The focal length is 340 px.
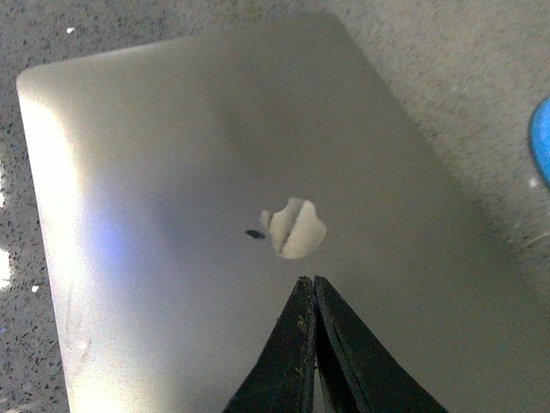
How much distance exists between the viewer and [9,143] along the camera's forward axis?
189mm

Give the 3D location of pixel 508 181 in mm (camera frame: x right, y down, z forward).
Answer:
(148, -18, 216)

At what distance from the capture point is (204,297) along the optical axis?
149 millimetres

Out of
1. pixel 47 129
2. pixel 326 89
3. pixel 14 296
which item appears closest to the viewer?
pixel 14 296

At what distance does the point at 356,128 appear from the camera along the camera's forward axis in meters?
0.210

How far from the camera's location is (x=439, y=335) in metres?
0.159

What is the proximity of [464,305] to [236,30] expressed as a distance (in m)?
0.219

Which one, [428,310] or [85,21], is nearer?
[428,310]

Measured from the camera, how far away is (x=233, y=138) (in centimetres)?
19.2

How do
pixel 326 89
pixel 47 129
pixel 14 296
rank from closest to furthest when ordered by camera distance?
pixel 14 296
pixel 47 129
pixel 326 89

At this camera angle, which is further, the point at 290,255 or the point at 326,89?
the point at 326,89

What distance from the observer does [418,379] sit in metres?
0.149

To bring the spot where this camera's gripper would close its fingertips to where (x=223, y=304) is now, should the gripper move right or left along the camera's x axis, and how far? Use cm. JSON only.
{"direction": "left", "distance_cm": 3.0}

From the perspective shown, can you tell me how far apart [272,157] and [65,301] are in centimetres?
12.0

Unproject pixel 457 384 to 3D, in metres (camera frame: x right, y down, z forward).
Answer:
(0.081, 0.077, 0.150)

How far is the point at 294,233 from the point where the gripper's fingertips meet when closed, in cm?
7.1

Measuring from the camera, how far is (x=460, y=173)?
215 millimetres

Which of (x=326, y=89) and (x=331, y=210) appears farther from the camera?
(x=326, y=89)

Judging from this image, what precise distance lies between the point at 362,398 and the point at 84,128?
0.185 metres

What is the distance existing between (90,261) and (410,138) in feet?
0.622

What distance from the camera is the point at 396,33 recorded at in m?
0.271

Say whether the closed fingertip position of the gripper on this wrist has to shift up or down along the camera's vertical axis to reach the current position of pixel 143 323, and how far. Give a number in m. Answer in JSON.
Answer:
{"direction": "down", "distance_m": 0.025}

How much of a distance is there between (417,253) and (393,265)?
16 mm

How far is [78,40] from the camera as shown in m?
0.231

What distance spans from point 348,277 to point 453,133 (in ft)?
0.445

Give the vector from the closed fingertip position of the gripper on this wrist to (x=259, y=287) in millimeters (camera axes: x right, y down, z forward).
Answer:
(-15, 12, 55)

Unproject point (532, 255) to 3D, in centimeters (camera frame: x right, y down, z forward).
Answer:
(14.7, 2.6, 19.4)
